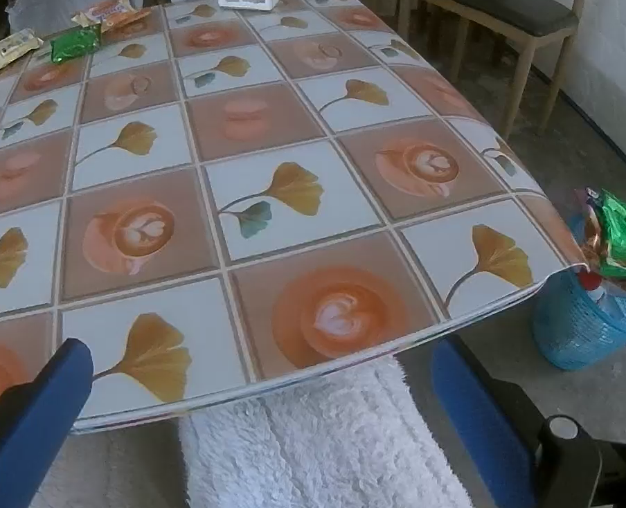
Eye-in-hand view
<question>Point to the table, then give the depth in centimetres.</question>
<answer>(151,171), 28.5 centimeters</answer>
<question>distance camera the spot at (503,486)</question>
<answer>That's 7.3 centimeters.</answer>
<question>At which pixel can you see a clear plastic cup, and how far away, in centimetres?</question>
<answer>The camera can't see the clear plastic cup from here.</answer>
